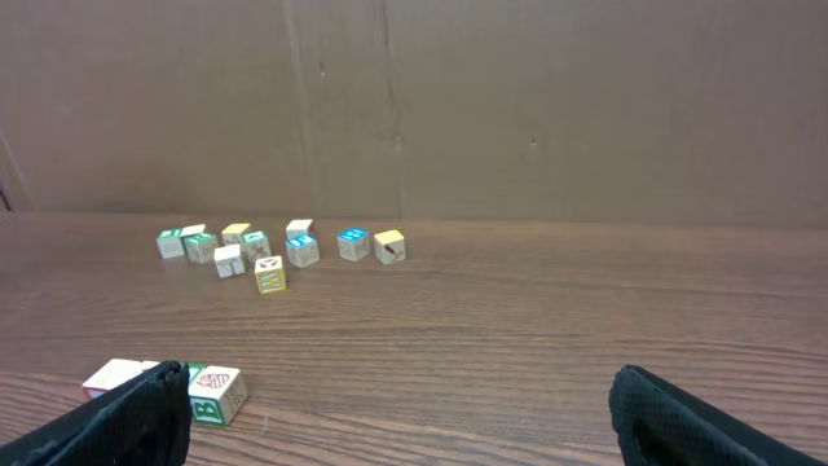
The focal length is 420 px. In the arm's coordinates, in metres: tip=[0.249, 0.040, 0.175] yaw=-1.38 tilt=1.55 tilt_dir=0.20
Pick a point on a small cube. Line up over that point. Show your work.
Small cube: pixel (216, 388)
Where the gripper would land: below the picture
Error right in the picture ≈ -0.159 m
Error up in the picture ≈ 0.160 m
Picture right, in the arm's axes = (cos(yaw), sin(yaw)) = (cos(-1.38), sin(-1.38)) = (0.190, -0.982)
Picture up, in the arm's axes = (-sin(yaw), cos(yaw)) = (0.982, 0.190)
Move = error right × picture right + error up × picture up = -0.159 × (0.190, -0.982) + 0.160 × (0.982, 0.190) = (0.127, 0.187) m
Target = tip + move = (0.249, 0.040) + (0.127, 0.187) = (0.376, 0.227) m
Length of the move = √(0.127² + 0.187²) = 0.226 m
Lined up already (within 0.02 m)? 0.226 ≥ 0.02, so no
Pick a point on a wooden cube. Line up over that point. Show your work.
Wooden cube: pixel (352, 240)
Where the gripper would land: below the picture
Error right in the picture ≈ -0.088 m
Error up in the picture ≈ 0.404 m
Picture right, in the arm's axes = (cos(yaw), sin(yaw)) = (cos(-1.38), sin(-1.38)) = (0.190, -0.982)
Picture up, in the arm's axes = (-sin(yaw), cos(yaw)) = (0.982, 0.190)
Move = error right × picture right + error up × picture up = -0.088 × (0.190, -0.982) + 0.404 × (0.982, 0.190) = (0.380, 0.163) m
Target = tip + move = (0.249, 0.040) + (0.380, 0.163) = (0.629, 0.203) m
Length of the move = √(0.380² + 0.163²) = 0.413 m
Lined up already (within 0.02 m)? 0.413 ≥ 0.02, so no
